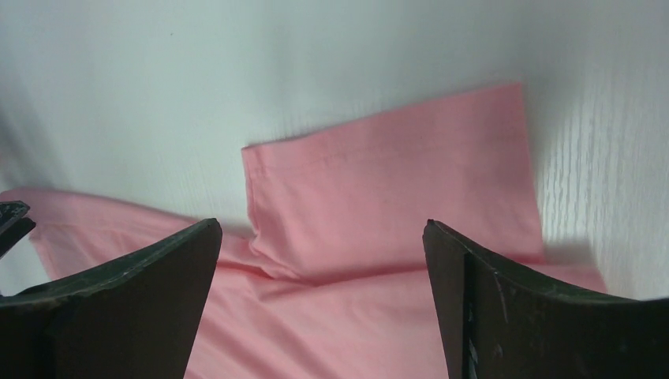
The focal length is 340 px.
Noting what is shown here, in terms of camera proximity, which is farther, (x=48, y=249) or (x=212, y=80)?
(x=48, y=249)

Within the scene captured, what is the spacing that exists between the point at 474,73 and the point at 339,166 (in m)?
0.09

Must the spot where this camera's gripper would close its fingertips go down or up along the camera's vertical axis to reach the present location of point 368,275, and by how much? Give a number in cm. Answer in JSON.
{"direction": "down", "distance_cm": 3.9}

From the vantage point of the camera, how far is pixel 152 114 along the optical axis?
10.30 inches

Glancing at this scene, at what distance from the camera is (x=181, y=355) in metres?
0.11

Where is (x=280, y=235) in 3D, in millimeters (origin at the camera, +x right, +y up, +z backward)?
(-36, -34, -242)

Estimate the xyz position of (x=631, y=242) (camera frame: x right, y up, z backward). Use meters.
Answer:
(0.134, -0.025, -0.150)

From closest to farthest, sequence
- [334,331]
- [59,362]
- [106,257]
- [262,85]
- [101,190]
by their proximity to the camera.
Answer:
[59,362] → [262,85] → [334,331] → [101,190] → [106,257]

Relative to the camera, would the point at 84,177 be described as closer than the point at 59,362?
No

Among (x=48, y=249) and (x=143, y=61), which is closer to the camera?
(x=143, y=61)

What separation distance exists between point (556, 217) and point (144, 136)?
289 millimetres

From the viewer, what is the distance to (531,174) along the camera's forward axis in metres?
0.16

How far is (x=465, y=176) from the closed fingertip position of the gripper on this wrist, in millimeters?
82

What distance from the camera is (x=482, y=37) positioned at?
0.15 m

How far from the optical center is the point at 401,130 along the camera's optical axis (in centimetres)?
18.0

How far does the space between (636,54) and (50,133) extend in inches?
17.85

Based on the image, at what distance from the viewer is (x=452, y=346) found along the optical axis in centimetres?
11.1

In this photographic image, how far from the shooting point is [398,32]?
16.5 centimetres

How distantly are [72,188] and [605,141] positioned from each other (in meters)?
0.44

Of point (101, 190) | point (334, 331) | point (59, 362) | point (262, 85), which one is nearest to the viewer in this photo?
point (59, 362)

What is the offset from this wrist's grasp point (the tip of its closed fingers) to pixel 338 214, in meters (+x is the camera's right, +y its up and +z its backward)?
(0.010, 0.001, -0.065)

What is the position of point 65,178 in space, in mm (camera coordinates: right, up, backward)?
(-282, 10, -354)

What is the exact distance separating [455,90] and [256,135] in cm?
12.6

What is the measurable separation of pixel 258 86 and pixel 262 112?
0.02 metres

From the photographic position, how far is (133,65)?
0.25 metres

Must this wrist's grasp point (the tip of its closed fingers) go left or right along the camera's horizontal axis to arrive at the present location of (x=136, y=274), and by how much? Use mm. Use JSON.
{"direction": "left", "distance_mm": 45}

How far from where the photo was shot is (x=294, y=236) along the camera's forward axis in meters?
0.24
